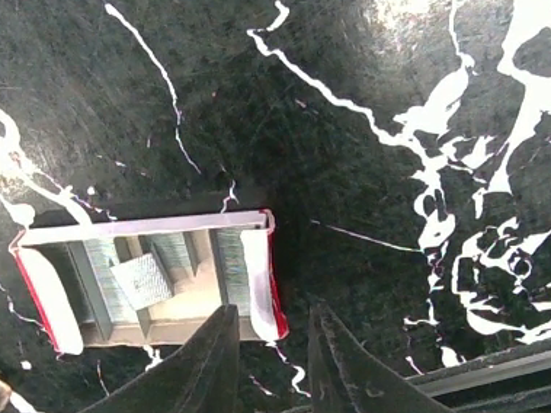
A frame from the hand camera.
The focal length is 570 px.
**As seen in the photo, which lies farther from the camera: pixel (422, 9) or pixel (263, 199)?**
pixel (263, 199)

**Pixel (471, 242) vs pixel (364, 85): is the first one farther from the camera? Write 1 for yes and 0 for no.**
1

**depth from camera for pixel (201, 179)**
14.9 centimeters

**For the log: distance between pixel (367, 134) and pixel (364, 85)?**
1.3 centimeters

**What depth would a depth sensor at the camera report for pixel (367, 134)?**
14.2 centimeters

**i need the depth for pixel (237, 236)**
15.3 centimeters

